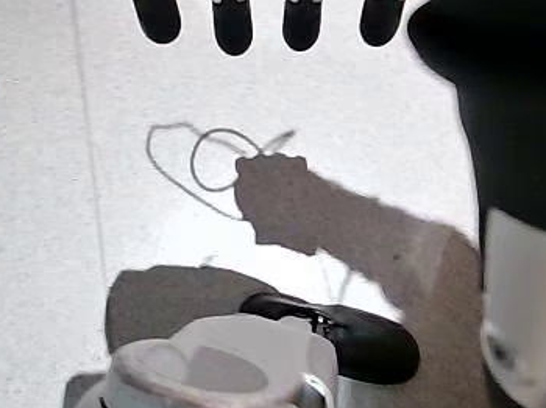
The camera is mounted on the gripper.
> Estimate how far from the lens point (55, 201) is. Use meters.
~0.545 m
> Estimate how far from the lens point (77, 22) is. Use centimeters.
~57.2 cm
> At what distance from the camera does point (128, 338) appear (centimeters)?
~53.2 cm
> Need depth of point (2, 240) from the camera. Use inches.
~21.2 in
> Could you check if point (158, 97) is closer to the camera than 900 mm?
Yes
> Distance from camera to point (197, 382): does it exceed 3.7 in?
Yes
